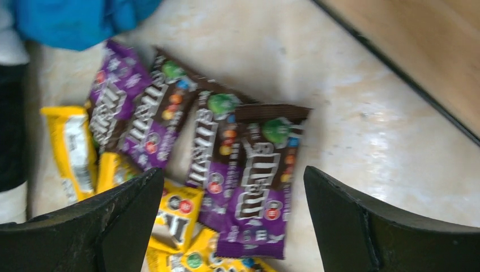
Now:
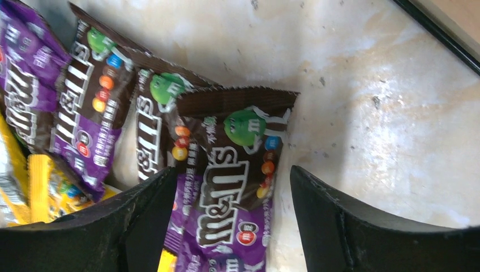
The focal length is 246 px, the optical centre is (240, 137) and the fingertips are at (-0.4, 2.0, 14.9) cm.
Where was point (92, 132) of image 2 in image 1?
[160, 134]
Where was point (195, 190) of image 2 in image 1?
[235, 177]
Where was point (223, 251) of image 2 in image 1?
[254, 224]
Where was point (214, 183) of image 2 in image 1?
[254, 168]
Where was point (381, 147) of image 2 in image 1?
[368, 147]
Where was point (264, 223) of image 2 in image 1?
[284, 203]
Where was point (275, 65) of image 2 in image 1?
[296, 90]
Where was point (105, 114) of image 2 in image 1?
[171, 121]
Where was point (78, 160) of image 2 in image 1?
[145, 156]
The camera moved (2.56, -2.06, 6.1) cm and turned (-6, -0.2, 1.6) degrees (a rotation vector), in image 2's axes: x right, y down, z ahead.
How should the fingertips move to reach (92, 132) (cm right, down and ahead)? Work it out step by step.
Same point in image 1: (160, 134)
Lens distortion: small
Corrected for the turn = (160, 134) rotated by (6, 0.2, -1.6) degrees = (160, 110)
Disparity in x = 160 − 92 = 68 px
Pixels from centre = 160 − 240 = -80 px
Depth = (focal length × move right − pixels from centre × move ahead) ÷ disparity = (246 × 2.56 − (-80) × 6.1) ÷ 68 = (629.76 − (-488)) ÷ 68 = 1117.76 ÷ 68 = 16.4 cm
Right of the camera = (x − centre x) × depth ÷ focal length = (92 − 240) × 16.4 ÷ 246 = -9.9 cm
Down from the camera = (y − centre y) × depth ÷ focal length = (132 − 137) × 16.4 ÷ 246 = -0.3 cm
Offset = (right, down, depth) − fingertips = (-9.9, -0.3, 16.4) − (-0.4, 2.0, 14.9) = (-9.5, -2.3, 1.5) cm
Would the fingertips close on that exact spot? no
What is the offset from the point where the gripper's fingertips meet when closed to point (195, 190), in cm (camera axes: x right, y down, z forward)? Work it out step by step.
Same point in image 1: (235, 177)
Lens distortion: small
Corrected for the turn = (235, 177) rotated by (6, 0.2, -1.6) degrees = (237, 151)
Disparity in x = 237 − 195 = 42 px
Pixels from centre = 237 − 240 = -3 px
Depth = (focal length × move right − pixels from centre × move ahead) ÷ disparity = (246 × 2.56 − (-3) × 6.1) ÷ 42 = (629.76 − (-18.3)) ÷ 42 = 648.06 ÷ 42 = 15.4 cm
Right of the camera = (x − centre x) × depth ÷ focal length = (195 − 240) × 15.4 ÷ 246 = -2.8 cm
Down from the camera = (y − centre y) × depth ÷ focal length = (190 − 137) × 15.4 ÷ 246 = 3.3 cm
Offset = (right, down, depth) − fingertips = (-2.8, 3.3, 15.4) − (-0.4, 2.0, 14.9) = (-2.4, 1.3, 0.5) cm
Would the fingertips close on that exact spot? maybe
